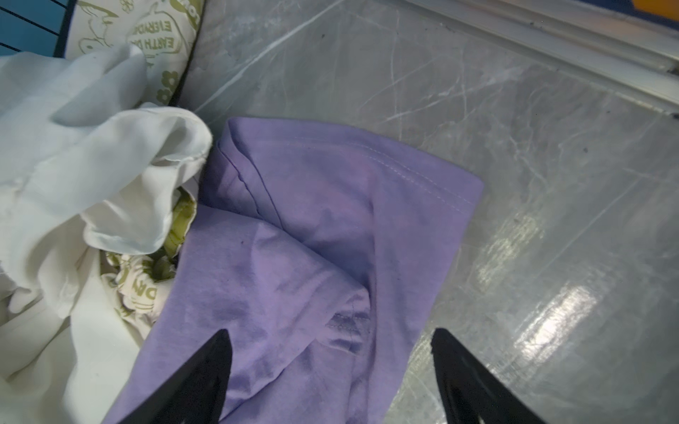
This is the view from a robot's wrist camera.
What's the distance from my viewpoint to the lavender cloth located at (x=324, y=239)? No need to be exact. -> The depth is 18 cm.
